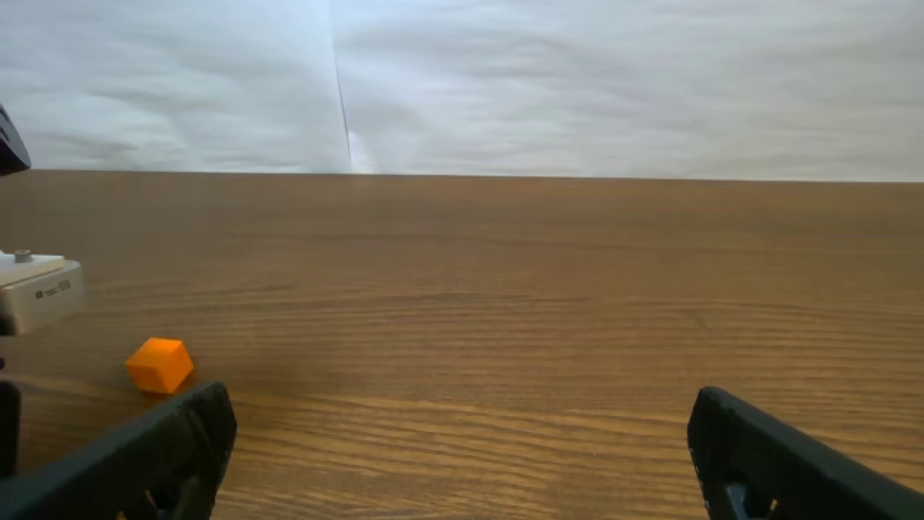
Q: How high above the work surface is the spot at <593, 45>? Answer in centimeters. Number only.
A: 15.9
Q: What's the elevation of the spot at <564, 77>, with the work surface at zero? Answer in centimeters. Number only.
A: 12.4
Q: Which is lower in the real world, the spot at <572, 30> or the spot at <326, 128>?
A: spot at <326, 128>
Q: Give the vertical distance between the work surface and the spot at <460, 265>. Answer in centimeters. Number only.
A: 0.0
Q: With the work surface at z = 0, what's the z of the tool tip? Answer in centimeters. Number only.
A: 17.0
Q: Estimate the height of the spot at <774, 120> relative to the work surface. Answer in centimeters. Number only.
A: 7.6
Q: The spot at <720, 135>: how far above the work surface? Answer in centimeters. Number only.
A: 5.7
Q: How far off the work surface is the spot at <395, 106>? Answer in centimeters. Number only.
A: 9.0
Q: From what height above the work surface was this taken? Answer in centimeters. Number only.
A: 24.9
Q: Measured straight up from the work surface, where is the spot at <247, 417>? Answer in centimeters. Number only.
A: 0.0
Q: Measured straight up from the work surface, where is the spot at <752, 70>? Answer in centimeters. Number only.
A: 13.2
